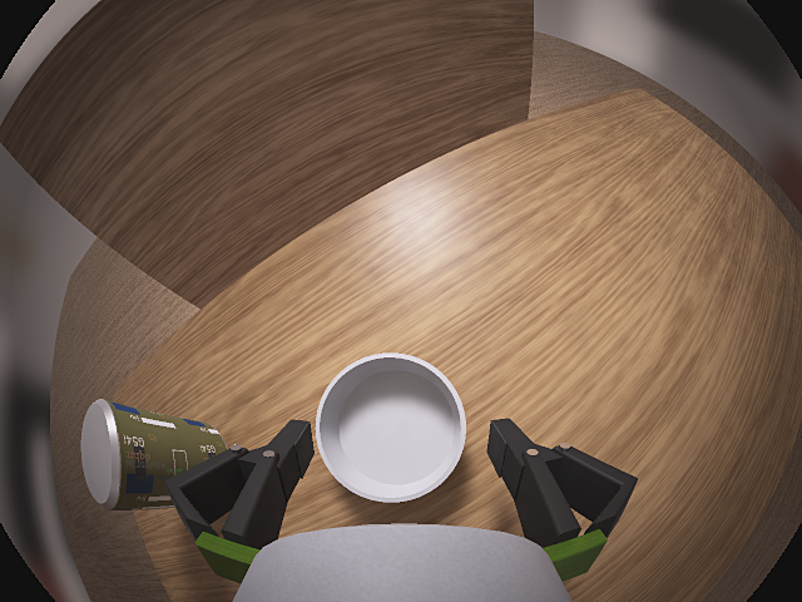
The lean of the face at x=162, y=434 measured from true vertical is 0 deg.
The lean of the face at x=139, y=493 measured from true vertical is 0 deg.
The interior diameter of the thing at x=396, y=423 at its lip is 3 in.
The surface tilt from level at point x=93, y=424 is 0 deg.
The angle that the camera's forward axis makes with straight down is 28 deg.
